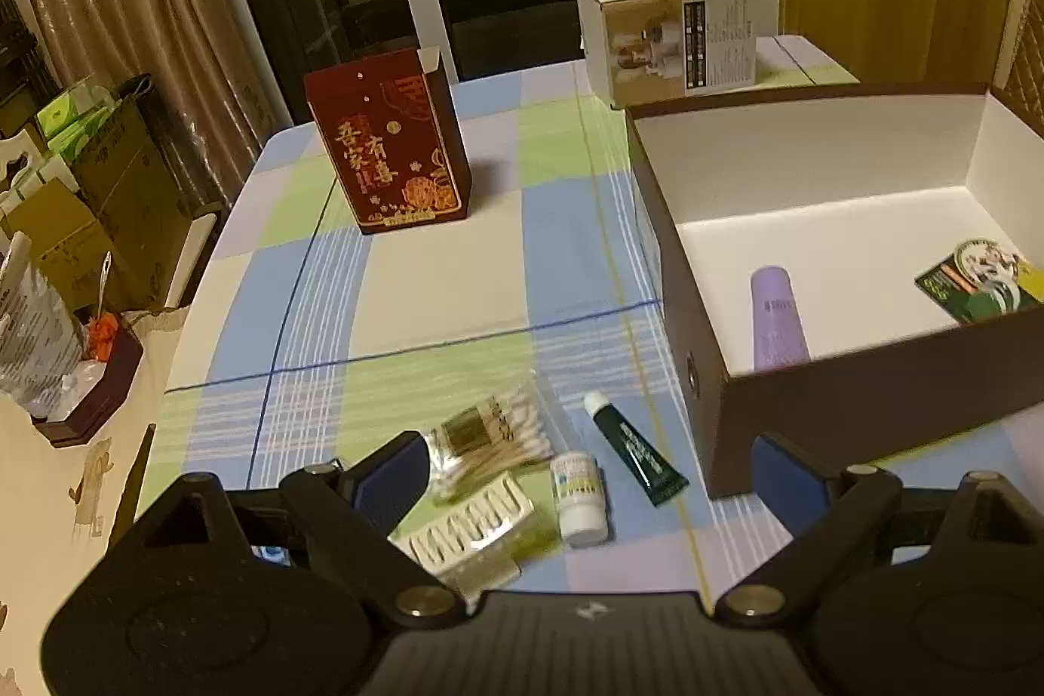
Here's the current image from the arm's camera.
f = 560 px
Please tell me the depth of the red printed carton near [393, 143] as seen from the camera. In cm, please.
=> The red printed carton near [393, 143] sits about 44.0 cm away.
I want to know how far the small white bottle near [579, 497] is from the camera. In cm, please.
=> 28.6 cm or so.
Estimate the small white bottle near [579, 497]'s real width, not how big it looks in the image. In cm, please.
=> It's about 2.8 cm across.
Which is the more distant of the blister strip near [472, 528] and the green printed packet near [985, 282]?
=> It would be the green printed packet.
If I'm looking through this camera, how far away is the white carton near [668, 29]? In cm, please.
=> It's roughly 55.5 cm from the lens.
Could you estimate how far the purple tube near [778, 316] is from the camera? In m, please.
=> I'd estimate 0.357 m.
